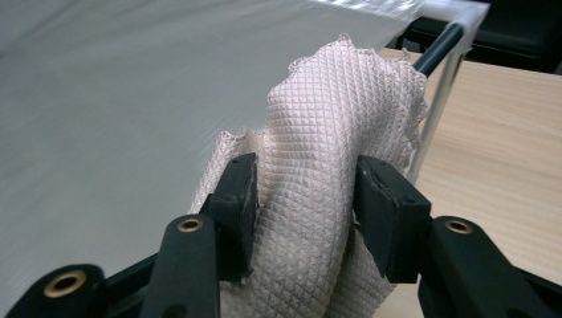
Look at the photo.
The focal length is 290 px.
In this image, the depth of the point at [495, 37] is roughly 81.1 cm.
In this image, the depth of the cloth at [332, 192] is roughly 8.9 cm.
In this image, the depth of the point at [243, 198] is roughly 7.3 cm.
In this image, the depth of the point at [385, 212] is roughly 7.5 cm.
